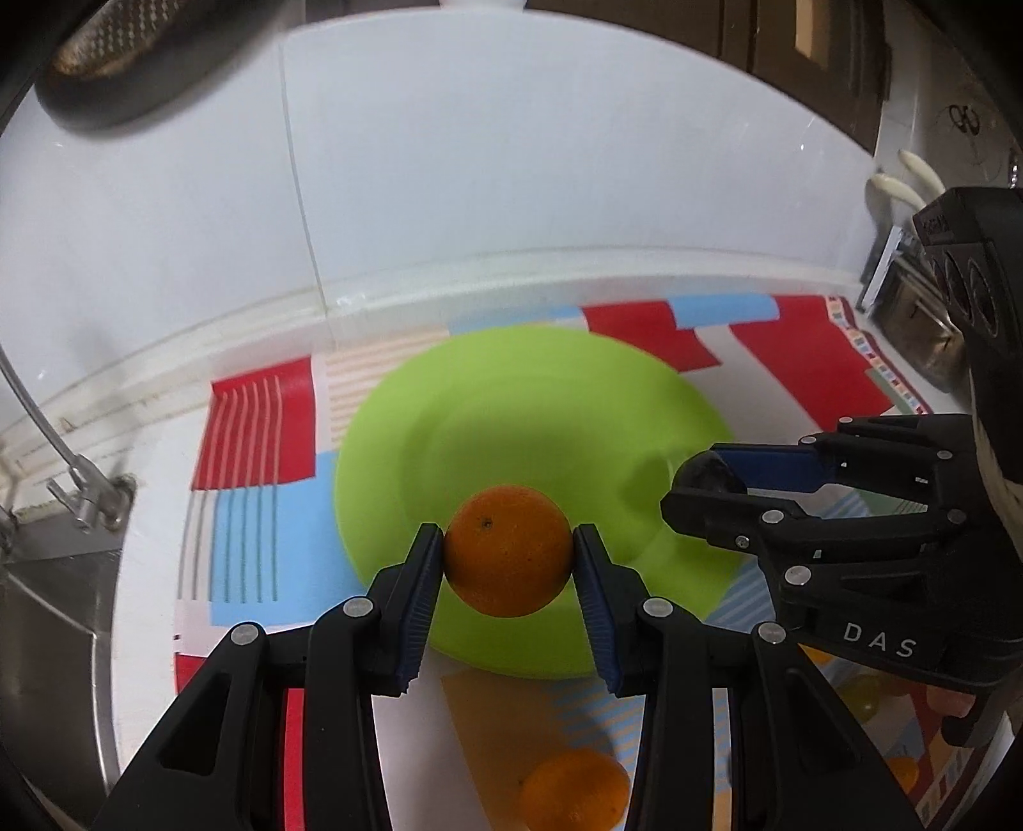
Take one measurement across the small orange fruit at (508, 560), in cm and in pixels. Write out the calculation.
Real span ≈ 3.7 cm
Opposite edges: (508, 485), (508, 617)
Span in pixels = 617 − 485 = 132 px
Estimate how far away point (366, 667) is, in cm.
6.1
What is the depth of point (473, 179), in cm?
21.6
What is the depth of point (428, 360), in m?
0.242
